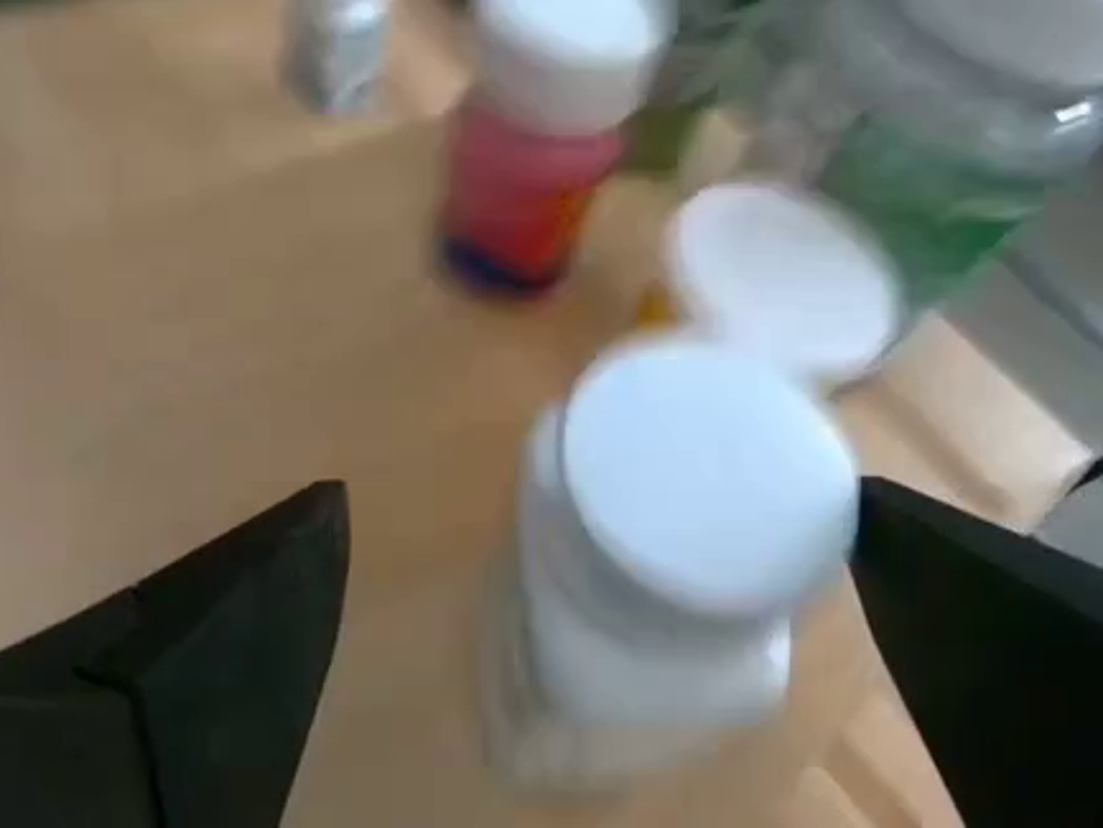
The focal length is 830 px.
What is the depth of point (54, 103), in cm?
40.9
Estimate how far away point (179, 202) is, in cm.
21.2
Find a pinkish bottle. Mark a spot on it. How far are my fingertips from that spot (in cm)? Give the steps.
Where the fingertips would meet: pixel (615, 513), depth ~ 10.9 cm
Pinkish bottle: pixel (546, 128), depth ~ 17.1 cm
Forward = object depth - fingertip depth = 17.1 - 10.9 = 6.2 cm
Right of the fingertips ~ -0.8 cm
Down from the fingertips ~ -6.9 cm
Distance = sqrt(forward**2 + right**2 + down**2) = sqrt(6.2**2 + (-0.8)**2 + (-6.9)**2) = 9.3 cm
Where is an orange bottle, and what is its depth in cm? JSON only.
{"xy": [783, 289], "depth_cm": 15.1}
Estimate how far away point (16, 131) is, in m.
0.393
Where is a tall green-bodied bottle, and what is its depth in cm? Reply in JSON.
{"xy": [976, 87], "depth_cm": 15.5}
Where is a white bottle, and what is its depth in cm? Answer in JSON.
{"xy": [681, 536], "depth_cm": 9.6}
